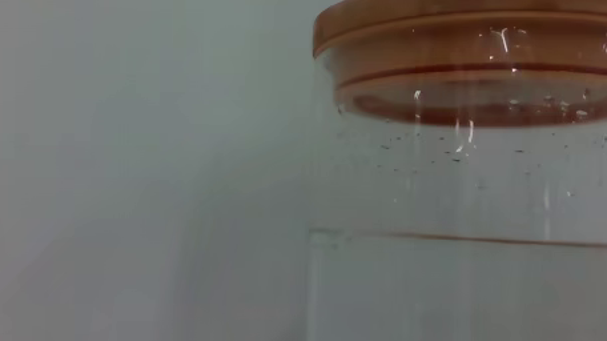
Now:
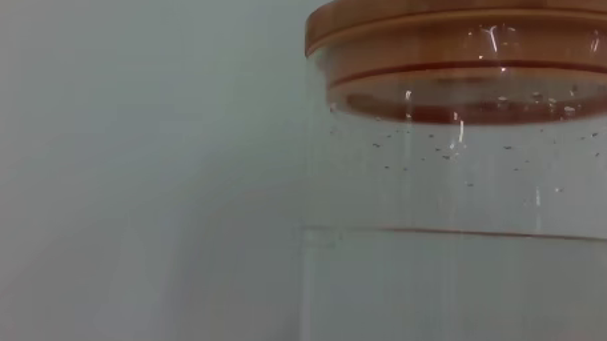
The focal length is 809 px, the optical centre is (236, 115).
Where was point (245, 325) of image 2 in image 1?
[251, 327]
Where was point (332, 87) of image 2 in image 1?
[340, 88]
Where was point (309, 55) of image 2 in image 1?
[317, 55]
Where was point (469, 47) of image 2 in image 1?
[479, 49]
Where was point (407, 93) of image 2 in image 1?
[417, 94]
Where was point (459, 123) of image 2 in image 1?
[469, 125]
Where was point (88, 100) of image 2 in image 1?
[95, 100]
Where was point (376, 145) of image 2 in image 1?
[384, 148]
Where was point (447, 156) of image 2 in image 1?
[458, 159]
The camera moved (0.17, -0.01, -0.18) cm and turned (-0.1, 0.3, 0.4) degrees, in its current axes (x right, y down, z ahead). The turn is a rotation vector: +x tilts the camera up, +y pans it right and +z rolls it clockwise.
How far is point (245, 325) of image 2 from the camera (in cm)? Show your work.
Same point in image 1: (251, 327)
Lens distortion: small
Without the rotation = (251, 327) rotated by (0.1, -0.3, -0.4) degrees = (248, 325)
Parallax in x = 248 − 245 = 3 px, too small to triangulate
Estimated depth ≈ 43.7 cm
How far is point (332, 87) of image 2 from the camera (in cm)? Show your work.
Same point in image 1: (340, 88)
Lens distortion: small
Without the rotation = (340, 88) rotated by (0.1, -0.3, -0.4) degrees = (336, 86)
Parallax in x = 336 − 332 = 4 px, too small to triangulate
Estimated depth ≈ 34.2 cm
